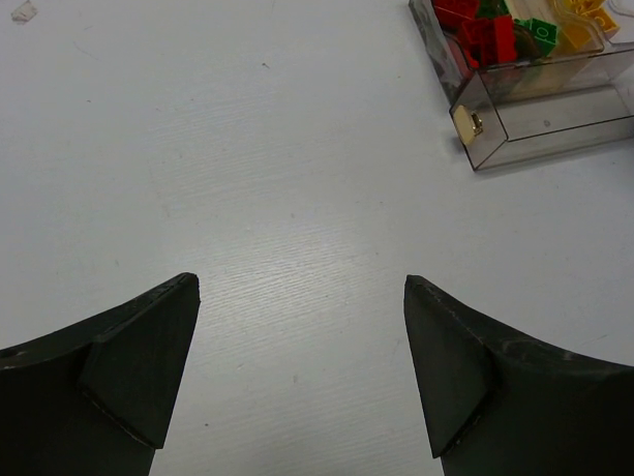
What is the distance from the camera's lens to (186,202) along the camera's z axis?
15.33 inches

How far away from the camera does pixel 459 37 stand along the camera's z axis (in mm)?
470

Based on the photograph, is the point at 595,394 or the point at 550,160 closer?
the point at 595,394

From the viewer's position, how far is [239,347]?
35.5 cm

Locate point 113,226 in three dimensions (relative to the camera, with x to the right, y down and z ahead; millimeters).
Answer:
(-190, -11, 375)

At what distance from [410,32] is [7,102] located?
44.4cm

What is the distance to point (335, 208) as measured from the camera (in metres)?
0.404

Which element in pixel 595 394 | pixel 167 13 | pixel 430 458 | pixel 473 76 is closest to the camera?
pixel 595 394

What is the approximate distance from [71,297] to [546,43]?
0.541 meters

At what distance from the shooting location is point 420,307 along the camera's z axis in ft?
0.410

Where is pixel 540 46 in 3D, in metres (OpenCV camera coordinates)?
(0.244, -0.209, 0.440)

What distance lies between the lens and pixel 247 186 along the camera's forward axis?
1.316ft

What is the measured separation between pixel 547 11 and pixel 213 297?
523 millimetres

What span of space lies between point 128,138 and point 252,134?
12.4 centimetres

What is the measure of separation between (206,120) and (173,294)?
334 millimetres

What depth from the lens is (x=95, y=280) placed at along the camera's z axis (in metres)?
0.358

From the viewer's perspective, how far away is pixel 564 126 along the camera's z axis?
1.529 ft

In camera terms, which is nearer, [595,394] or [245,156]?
[595,394]

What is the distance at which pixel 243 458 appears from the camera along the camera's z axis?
32.9 centimetres

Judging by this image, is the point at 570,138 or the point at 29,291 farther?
the point at 570,138

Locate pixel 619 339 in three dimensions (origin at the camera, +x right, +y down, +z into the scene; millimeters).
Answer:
(295, 99, 394)

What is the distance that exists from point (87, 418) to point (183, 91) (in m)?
0.408

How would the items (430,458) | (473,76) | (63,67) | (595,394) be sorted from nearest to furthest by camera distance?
(595,394)
(430,458)
(473,76)
(63,67)
